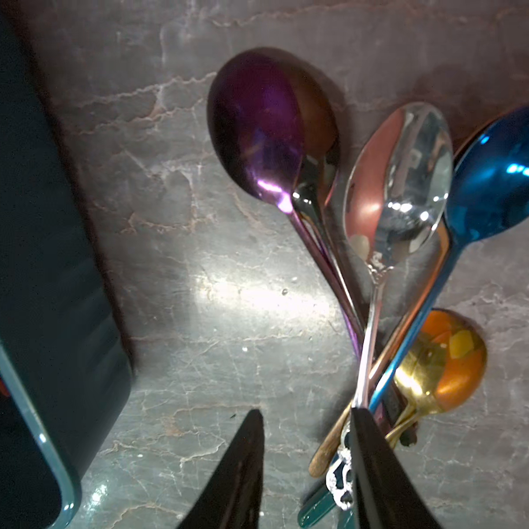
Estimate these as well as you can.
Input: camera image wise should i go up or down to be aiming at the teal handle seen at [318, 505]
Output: Down
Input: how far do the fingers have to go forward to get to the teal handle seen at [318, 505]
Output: About 2.0 inches
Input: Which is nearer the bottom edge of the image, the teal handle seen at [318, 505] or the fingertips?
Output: The teal handle seen at [318, 505]
